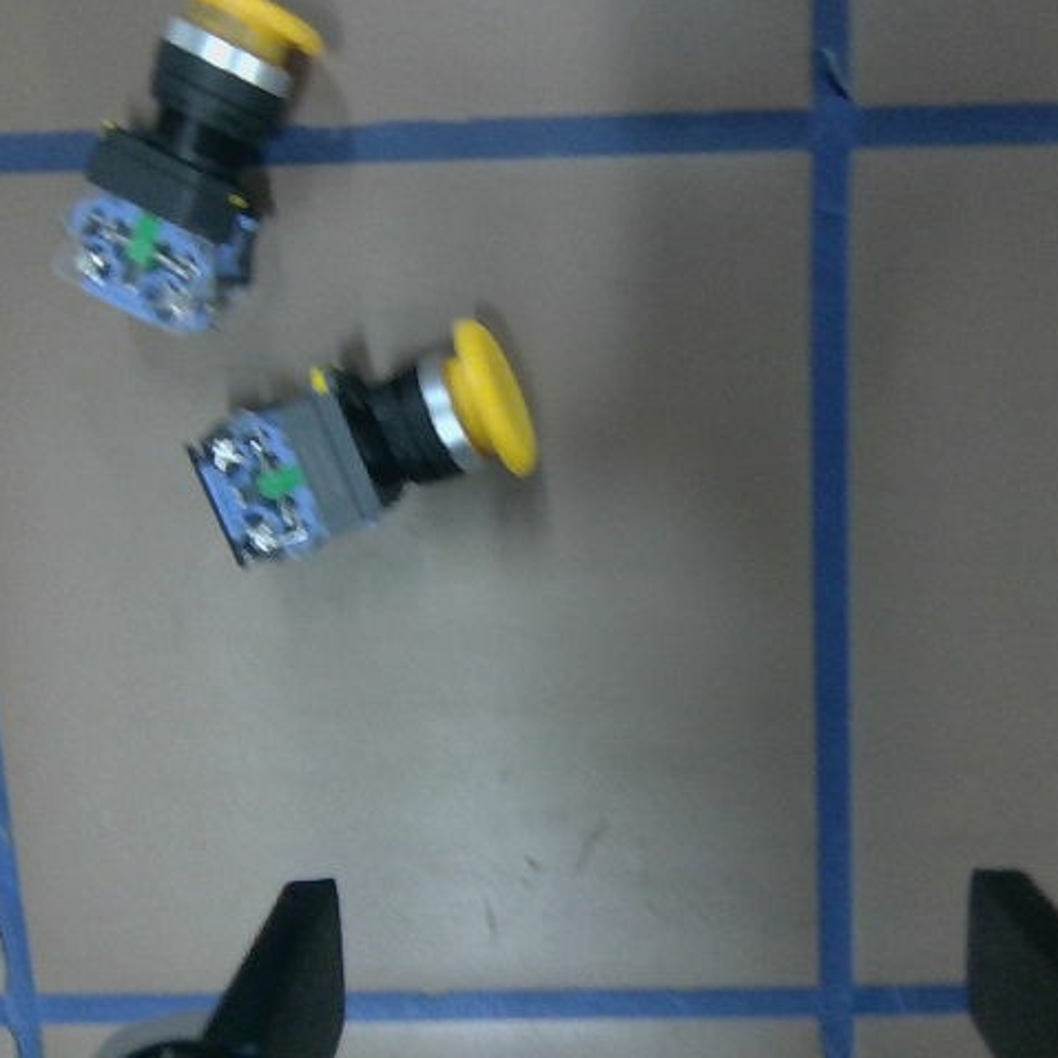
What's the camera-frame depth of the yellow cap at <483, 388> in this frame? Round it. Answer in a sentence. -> The yellow cap at <483, 388> lies at roughly 0.24 m from the camera.
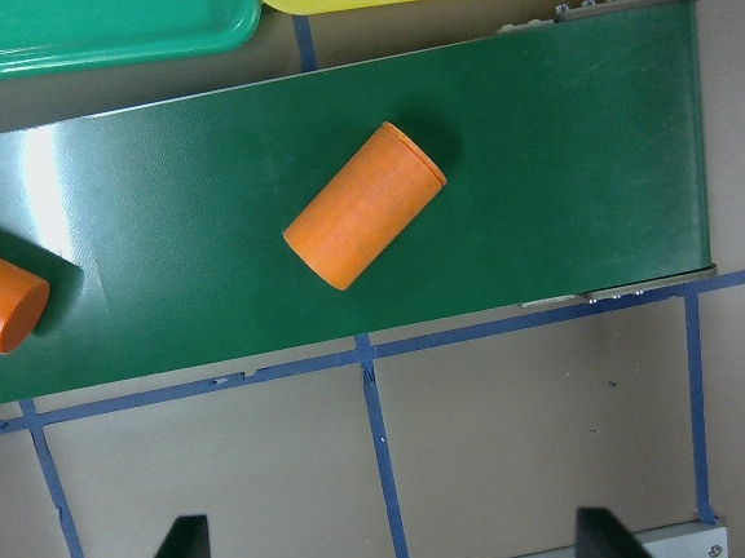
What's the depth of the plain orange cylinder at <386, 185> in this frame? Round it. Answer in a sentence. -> The plain orange cylinder at <386, 185> lies at roughly 0.31 m from the camera.
